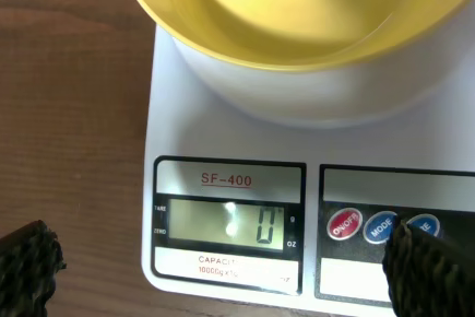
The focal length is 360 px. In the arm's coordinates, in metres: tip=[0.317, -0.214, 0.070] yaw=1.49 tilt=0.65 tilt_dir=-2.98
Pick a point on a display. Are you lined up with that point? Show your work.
Display: pixel (228, 223)
Spot straight below the gripper: (246, 222)
Gap right in the image: about -0.008 m
Gap up in the image: about -0.001 m
Image right, in the arm's axes = (cos(yaw), sin(yaw)) = (cos(1.49), sin(1.49)) = (0.081, 0.997)
Image up, in the arm's axes = (-sin(yaw), cos(yaw)) = (-0.997, 0.081)
Move = gap right * image right + gap up * image up = -0.008 * (0.081, 0.997) + (-0.001) * (-0.997, 0.081) = (0.000, -0.008) m
Goal = tip + move = (0.317, -0.214) + (0.000, -0.008) = (0.317, -0.222) m
Length of the move = sqrt(0.000^2 + (-0.008)^2) = 0.008 m
Lined up (within 0.02 m)? 0.008 < 0.02, so yes
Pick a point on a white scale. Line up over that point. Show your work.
White scale: pixel (248, 176)
Spot straight below the gripper: (246, 222)
Gap right in the image: about 0.001 m
Gap up in the image: about 0.020 m
Image right, in the arm's axes = (cos(yaw), sin(yaw)) = (cos(1.49), sin(1.49)) = (0.081, 0.997)
Image up, in the arm's axes = (-sin(yaw), cos(yaw)) = (-0.997, 0.081)
Move = gap right * image right + gap up * image up = 0.001 * (0.081, 0.997) + 0.020 * (-0.997, 0.081) = (-0.020, 0.003) m
Goal = tip + move = (0.317, -0.214) + (-0.020, 0.003) = (0.297, -0.211) m
Length of the move = sqrt((-0.020)^2 + 0.003^2) = 0.02022 m
Lined up already (within 0.02 m)? 0.02022 >= 0.02, so no
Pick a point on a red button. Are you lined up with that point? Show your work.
Red button: pixel (345, 220)
Spot straight below the gripper: (246, 222)
Gap right in the image: about 0.042 m
Gap up in the image: about 0.002 m
Image right, in the arm's axes = (cos(yaw), sin(yaw)) = (cos(1.49), sin(1.49)) = (0.081, 0.997)
Image up, in the arm's axes = (-sin(yaw), cos(yaw)) = (-0.997, 0.081)
Move = gap right * image right + gap up * image up = 0.042 * (0.081, 0.997) + 0.002 * (-0.997, 0.081) = (0.001, 0.042) m
Goal = tip + move = (0.317, -0.214) + (0.001, 0.042) = (0.318, -0.172) m
Length of the move = sqrt(0.001^2 + 0.042^2) = 0.042 m
Lined up (within 0.02 m)? 0.042 >= 0.02, so no
